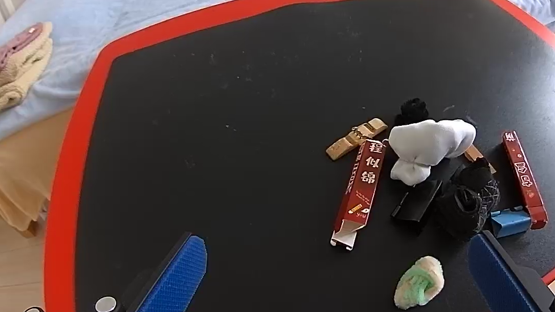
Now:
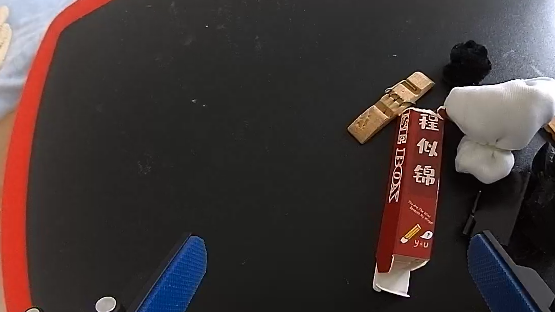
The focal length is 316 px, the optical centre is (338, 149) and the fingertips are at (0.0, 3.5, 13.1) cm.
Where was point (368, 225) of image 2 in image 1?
[332, 206]
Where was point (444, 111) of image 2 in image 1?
[387, 142]
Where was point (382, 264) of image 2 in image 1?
[337, 227]
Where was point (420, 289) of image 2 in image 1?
[361, 248]
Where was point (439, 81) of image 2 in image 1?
[391, 125]
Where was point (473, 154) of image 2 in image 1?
[401, 167]
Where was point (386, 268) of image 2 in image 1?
[338, 228]
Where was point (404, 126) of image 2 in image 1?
[361, 150]
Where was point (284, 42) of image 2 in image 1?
[291, 94]
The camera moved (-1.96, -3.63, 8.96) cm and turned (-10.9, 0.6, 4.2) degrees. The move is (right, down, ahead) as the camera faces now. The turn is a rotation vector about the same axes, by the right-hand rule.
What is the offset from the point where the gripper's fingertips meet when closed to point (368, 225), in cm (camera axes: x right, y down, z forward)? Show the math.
In image 1: (332, 206)
Lens distortion: small
Without the rotation = (332, 206) rotated by (10.9, -0.6, -4.2) degrees = (331, 146)
Parallax in y = 146 - 225 = -79 px
Pixels from centre = 146 - 149 = -3 px
Depth = (focal length × move down - pixels from centre × move ahead) / parallax = (316 × (-3.63) - (-3) × 8.96) / (-79) = (-1147.08 - (-26.88)) / (-79) = -1120.2 / (-79) = 14.2 cm
Right of the camera = (x - centre x) × depth / focal length = (368 - 338) × 14.2 / 316 = 1.3 cm
Down from the camera = (y - centre y) × depth / focal length = (225 - 149) × 14.2 / 316 = 3.4 cm
Offset = (right, down, depth) - fingertips = (1.3, 3.4, 14.2) - (0.0, 3.5, 13.1) = (1.3, -0.1, 1.1) cm
Between the fingers? maybe
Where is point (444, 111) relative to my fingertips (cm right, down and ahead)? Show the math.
In image 1: (387, 142)
Lens distortion: small
Without the rotation = (387, 142) rotated by (10.9, -0.6, -4.2) degrees = (382, 77)
Parallax in x = 382 - 444 = -62 px
Pixels from centre = 382 - 338 = 44 px
Depth = (focal length × move right - pixels from centre × move ahead) / parallax = (316 × (-1.96) - 44 × 8.96) / (-62) = (-619.36 - 394.24) / (-62) = -1013.6 / (-62) = 16.3 cm
Right of the camera ≈ 5.7 cm
Down from the camera ≈ -2.1 cm
Offset = (right, down, depth) - fingertips = (5.7, -2.1, 16.3) - (0.0, 3.5, 13.1) = (5.7, -5.6, 3.2) cm
Between the fingers? no
